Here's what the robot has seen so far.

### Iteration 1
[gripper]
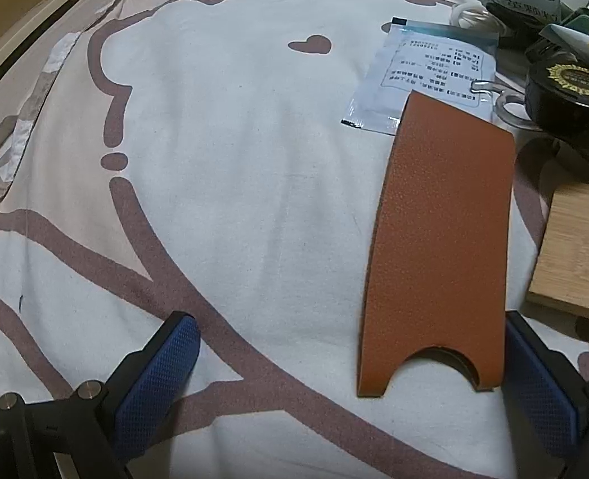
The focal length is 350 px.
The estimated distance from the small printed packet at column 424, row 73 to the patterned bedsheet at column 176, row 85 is 129 millimeters.

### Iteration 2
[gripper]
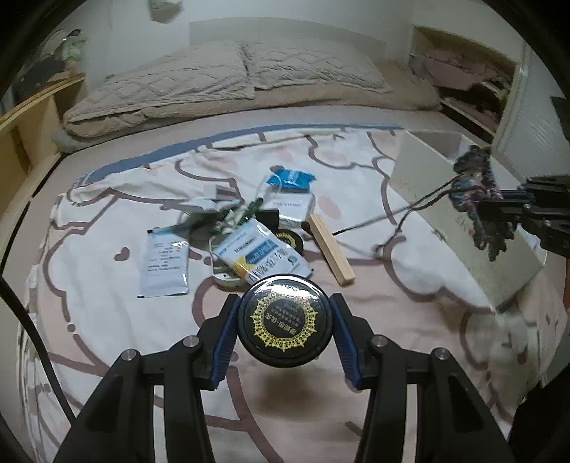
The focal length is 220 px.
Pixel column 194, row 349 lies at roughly 71 millimeters from the camera.
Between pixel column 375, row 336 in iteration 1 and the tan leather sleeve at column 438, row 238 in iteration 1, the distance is 35 millimeters.
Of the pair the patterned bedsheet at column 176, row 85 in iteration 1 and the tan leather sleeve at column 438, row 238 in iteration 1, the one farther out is the patterned bedsheet.
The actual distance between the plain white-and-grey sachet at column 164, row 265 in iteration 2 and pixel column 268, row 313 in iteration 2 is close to 189 millimeters.
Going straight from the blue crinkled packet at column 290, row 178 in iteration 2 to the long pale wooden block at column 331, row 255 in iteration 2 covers 144 millimeters.
